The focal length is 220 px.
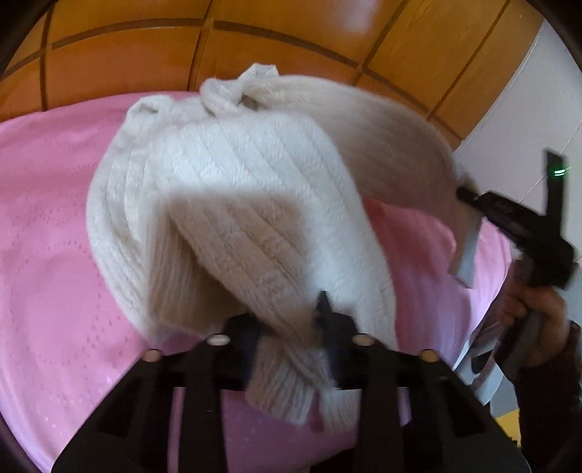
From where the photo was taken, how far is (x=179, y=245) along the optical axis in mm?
111

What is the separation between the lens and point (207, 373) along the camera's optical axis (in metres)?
0.06

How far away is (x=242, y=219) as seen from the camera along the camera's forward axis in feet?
0.39

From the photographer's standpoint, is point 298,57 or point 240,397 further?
point 298,57

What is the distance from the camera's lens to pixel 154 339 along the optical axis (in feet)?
0.33

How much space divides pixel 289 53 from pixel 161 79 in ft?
0.91

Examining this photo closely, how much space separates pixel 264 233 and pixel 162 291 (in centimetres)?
6.2

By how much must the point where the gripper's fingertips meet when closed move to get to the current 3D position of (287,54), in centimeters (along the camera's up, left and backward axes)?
(44.8, 0.2, -23.5)

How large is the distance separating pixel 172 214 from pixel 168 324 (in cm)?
6.0

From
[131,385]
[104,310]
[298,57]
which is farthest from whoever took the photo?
[298,57]

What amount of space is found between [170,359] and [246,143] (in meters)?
0.12

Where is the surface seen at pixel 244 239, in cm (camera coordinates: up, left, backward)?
(0.1, 2.3, -11.5)

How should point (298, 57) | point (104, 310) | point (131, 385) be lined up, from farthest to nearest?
point (298, 57) → point (104, 310) → point (131, 385)

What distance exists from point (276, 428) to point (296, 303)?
8.7 cm

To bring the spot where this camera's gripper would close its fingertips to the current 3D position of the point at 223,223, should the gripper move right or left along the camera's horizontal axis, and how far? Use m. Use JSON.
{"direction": "left", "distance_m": 0.034}

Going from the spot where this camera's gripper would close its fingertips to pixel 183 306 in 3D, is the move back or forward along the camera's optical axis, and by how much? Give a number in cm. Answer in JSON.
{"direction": "back", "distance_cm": 2.8}

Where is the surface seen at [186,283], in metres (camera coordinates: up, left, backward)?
(-0.022, 0.053, -0.107)

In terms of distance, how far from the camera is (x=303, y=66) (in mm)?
401

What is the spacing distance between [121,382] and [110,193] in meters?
0.14

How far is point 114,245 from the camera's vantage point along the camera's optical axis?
11.2cm

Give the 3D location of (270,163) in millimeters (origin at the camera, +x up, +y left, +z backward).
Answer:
(47, 11, -128)

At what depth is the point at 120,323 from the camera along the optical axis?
0.10 meters

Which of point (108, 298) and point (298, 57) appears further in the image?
point (298, 57)

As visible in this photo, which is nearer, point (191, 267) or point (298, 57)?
point (191, 267)

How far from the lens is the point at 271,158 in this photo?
5.05 inches

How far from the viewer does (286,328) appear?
109mm

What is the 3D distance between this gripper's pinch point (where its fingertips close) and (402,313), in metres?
0.13
